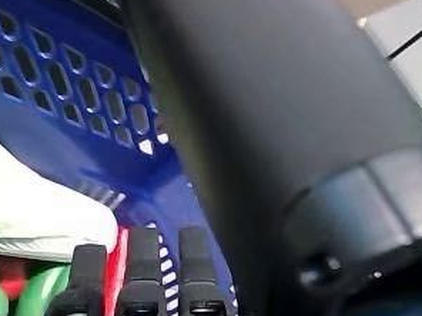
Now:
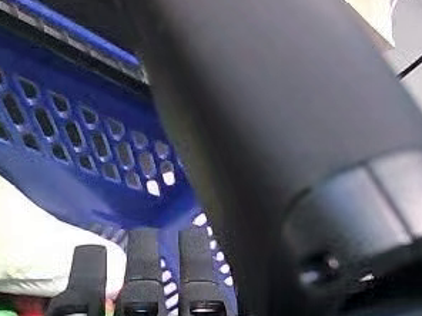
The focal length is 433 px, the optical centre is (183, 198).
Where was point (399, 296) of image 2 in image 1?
on the gripper
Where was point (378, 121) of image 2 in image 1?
on the gripper
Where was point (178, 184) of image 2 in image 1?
[173, 142]
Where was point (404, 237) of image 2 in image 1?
on the gripper
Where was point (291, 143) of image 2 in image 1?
on the gripper
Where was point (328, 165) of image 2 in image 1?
on the gripper
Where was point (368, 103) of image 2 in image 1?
on the gripper
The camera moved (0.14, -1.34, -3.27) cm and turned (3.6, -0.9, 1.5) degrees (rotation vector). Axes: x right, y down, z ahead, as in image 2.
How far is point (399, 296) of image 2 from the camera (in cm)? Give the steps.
Match in image 1: it moves with the camera, so can't triangulate
Depth ≈ 5.7 cm
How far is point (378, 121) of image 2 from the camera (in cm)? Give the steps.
Match in image 1: it moves with the camera, so can't triangulate
Depth ≈ 5.4 cm
